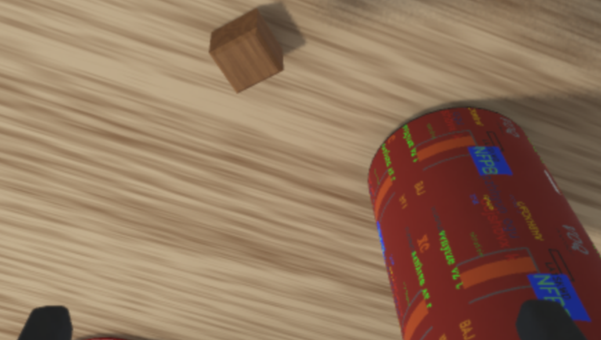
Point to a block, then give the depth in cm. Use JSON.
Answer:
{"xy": [246, 51], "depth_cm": 21.2}

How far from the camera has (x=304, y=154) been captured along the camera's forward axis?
264 millimetres

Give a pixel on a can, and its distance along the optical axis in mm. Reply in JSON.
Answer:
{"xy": [474, 275], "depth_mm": 188}

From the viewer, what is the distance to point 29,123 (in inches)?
9.70

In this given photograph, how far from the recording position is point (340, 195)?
0.915 ft

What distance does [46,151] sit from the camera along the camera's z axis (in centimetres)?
25.5

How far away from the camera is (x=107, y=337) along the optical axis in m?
0.329

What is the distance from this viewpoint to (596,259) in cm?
19.8

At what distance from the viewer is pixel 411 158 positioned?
0.237 m

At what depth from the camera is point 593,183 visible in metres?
0.282
